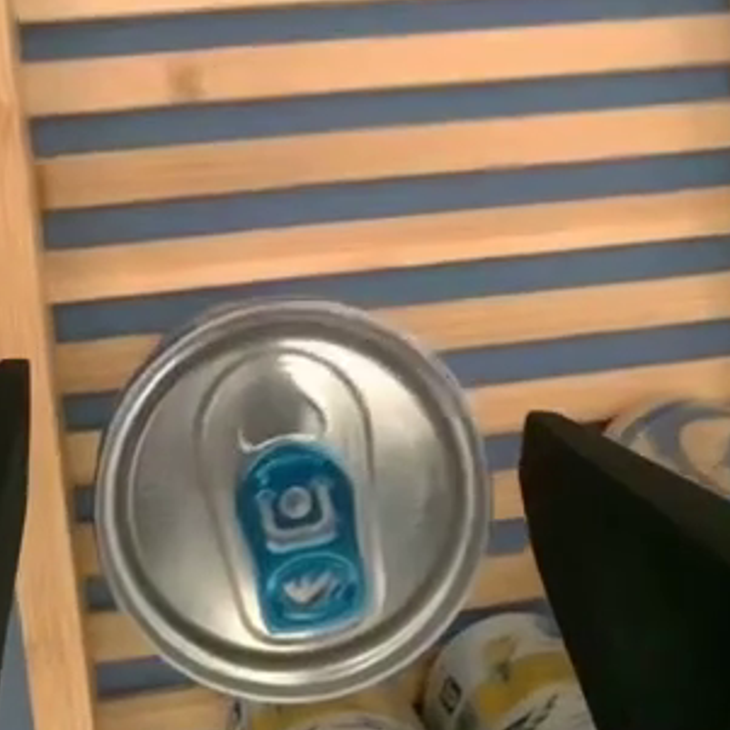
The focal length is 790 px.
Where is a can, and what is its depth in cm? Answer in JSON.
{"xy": [292, 476], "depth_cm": 10.2}
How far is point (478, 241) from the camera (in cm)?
23.9
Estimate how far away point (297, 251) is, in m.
0.23
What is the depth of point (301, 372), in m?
0.10
